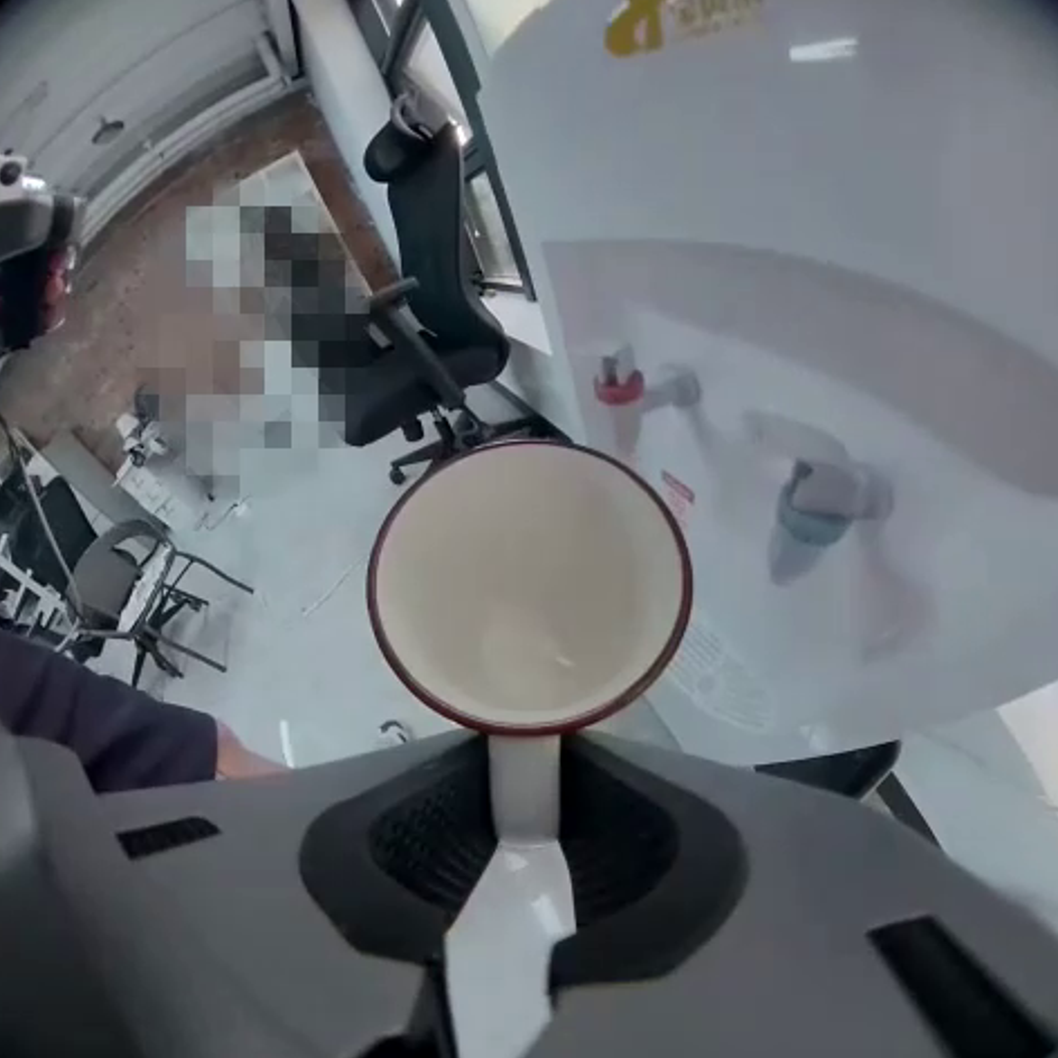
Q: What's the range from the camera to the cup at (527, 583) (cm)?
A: About 10.0 cm.
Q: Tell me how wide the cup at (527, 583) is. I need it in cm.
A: Maybe 8.6 cm.
